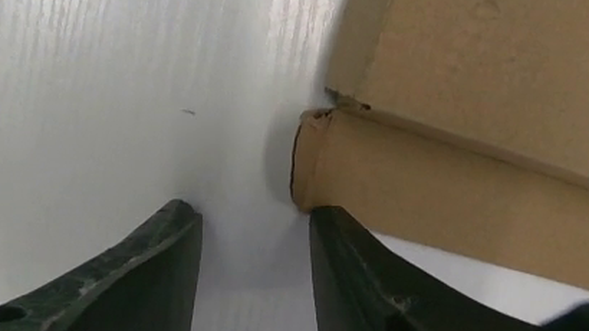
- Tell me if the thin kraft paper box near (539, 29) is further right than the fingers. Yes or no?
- Yes
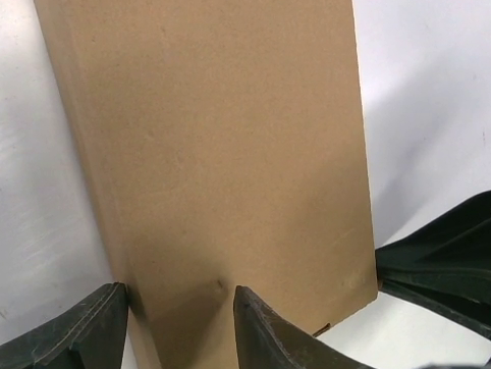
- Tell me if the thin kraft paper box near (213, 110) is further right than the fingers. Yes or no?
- Yes
